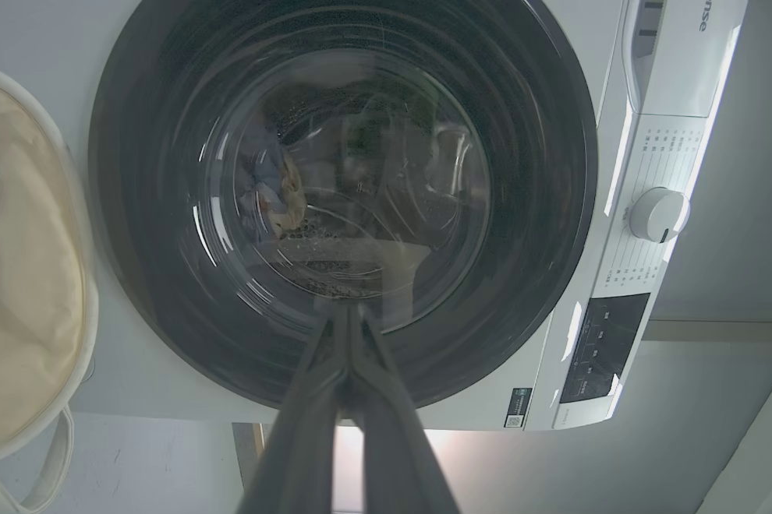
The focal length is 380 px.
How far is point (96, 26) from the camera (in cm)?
35.0
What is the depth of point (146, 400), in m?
0.558
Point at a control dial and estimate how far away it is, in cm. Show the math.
Location: (656, 213)
Endpoints: (650, 241), (664, 187)
Apparent span = √((664 - 650)² + (241 - 187)²) = 56 px
True span ≈ 6.0 cm
Depth = focal length × true span / apparent span = 380 × 6.0 / 56 = 40.7 cm
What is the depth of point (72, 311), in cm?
41.0
